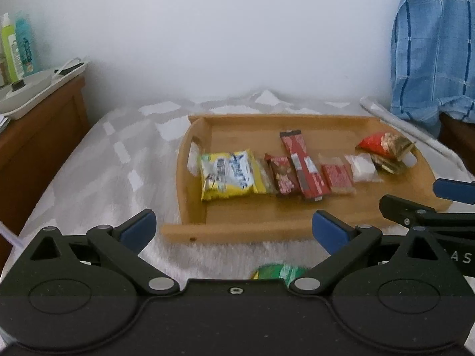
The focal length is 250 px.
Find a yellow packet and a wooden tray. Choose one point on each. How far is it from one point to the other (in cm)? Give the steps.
Yellow packet: pixel (229, 174), depth ≈ 29.3 cm
Wooden tray: pixel (270, 228), depth ≈ 23.2 cm
Gap across the image ≈ 6.3 cm
Depth gap = 29.3 - 23.2 = 6.1 cm
Total distance = √(gap across the image² + depth gap²) = √(6.3² + 6.1²) = 8.8 cm
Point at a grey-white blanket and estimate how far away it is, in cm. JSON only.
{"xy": [103, 181], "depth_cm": 33.0}
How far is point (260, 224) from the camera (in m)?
0.235
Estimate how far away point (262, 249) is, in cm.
24.0
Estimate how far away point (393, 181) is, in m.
0.308
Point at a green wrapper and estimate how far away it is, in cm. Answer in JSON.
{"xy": [279, 271], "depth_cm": 20.0}
